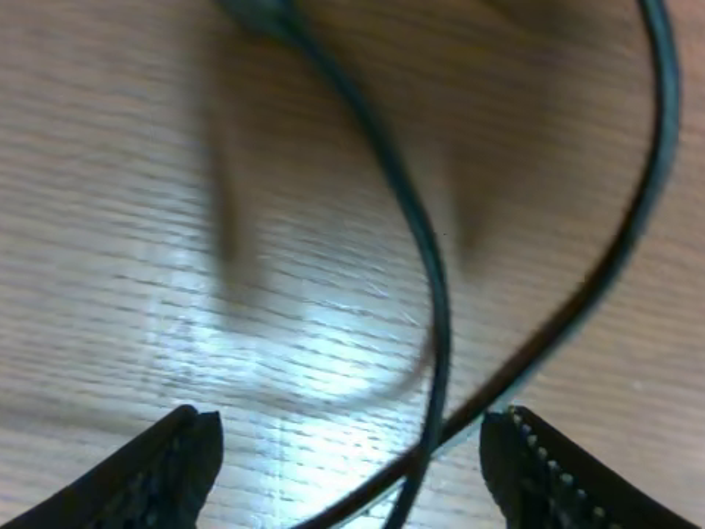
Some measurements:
Can you tell how far the surface at (555, 102) is from the camera?
Options: 111 mm | 77 mm
Answer:
111 mm
How far does the surface at (8, 400) lie from the point of view of this shot?
Options: 256 mm | 131 mm | 502 mm | 984 mm
Answer:
131 mm
How far off is the surface at (551, 162) from the surface at (611, 463)?
Options: 98 mm | 173 mm
Answer:
98 mm
What's the camera depth reading for the surface at (172, 369)?
Options: 72 mm | 130 mm | 235 mm | 427 mm
Answer:
130 mm
